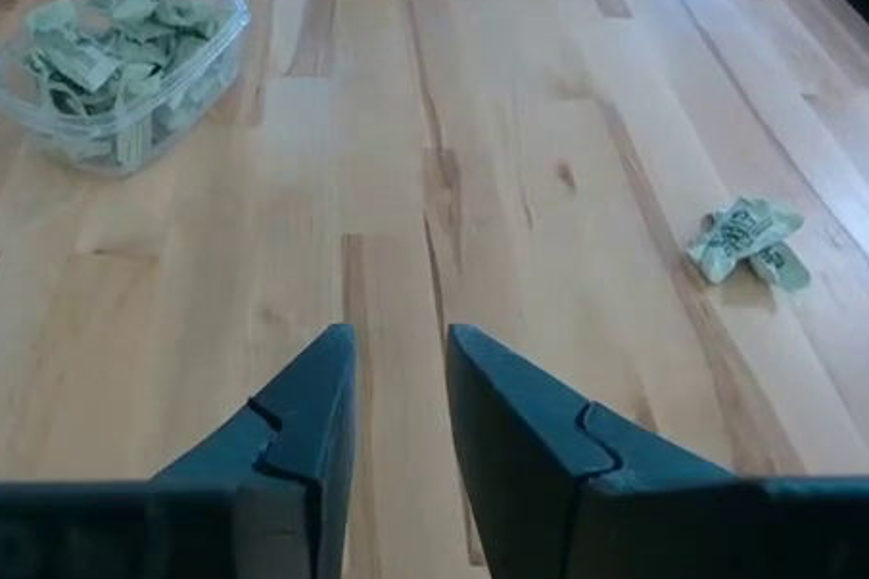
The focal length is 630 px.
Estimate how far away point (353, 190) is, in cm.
33.5
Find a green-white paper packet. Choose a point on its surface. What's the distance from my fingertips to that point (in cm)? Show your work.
Where the fingertips would meet: pixel (414, 359), depth ≈ 10.9 cm
Green-white paper packet: pixel (752, 225), depth ≈ 31.2 cm
Forward = object depth − fingertip depth = 31.2 − 10.9 = 20.3 cm
Right of the fingertips ≈ 19.0 cm
Down from the fingertips ≈ -3.2 cm
Total distance = √(forward² + right² + down²) = √(20.3² + 19.0² + (-3.2)²) = 28.0 cm
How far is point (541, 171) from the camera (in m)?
0.351
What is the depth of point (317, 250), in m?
0.310
